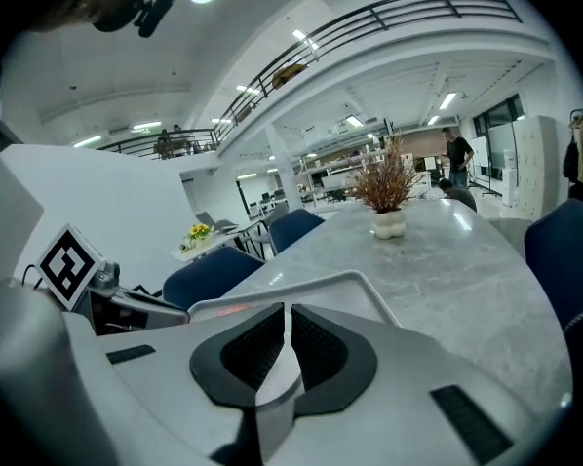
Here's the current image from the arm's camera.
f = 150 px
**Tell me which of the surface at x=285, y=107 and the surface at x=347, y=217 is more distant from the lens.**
the surface at x=285, y=107

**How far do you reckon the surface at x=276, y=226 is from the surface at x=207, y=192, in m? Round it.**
approximately 4.8 metres

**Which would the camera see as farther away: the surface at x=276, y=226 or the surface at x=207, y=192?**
the surface at x=207, y=192

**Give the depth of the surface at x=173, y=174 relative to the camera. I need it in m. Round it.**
approximately 2.2 metres

